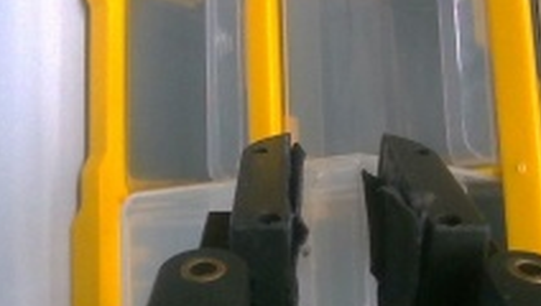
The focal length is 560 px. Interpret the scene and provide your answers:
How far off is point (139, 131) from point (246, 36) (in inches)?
3.05

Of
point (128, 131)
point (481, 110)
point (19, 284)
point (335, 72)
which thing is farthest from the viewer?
point (128, 131)

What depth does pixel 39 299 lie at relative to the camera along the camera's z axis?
25.8 centimetres

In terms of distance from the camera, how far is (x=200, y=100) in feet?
0.817

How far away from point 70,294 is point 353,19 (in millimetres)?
186

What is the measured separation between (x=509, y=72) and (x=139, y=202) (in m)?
0.173

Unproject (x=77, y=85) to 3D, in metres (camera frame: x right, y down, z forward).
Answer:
(-0.099, -0.035, 0.287)

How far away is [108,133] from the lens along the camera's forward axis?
0.890 ft

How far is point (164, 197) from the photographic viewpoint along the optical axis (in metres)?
0.255

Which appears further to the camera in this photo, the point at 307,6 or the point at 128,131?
the point at 128,131

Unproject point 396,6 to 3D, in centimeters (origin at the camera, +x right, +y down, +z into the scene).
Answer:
(4.5, -5.2, 19.8)

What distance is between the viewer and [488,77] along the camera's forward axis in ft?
0.564

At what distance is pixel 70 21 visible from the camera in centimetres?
28.6

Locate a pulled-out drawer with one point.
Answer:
(333, 233)

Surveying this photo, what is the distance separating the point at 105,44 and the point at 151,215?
0.089 m

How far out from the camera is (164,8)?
26.9cm

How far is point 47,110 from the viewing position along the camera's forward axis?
10.66 inches

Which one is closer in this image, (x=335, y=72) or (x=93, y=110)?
(x=335, y=72)
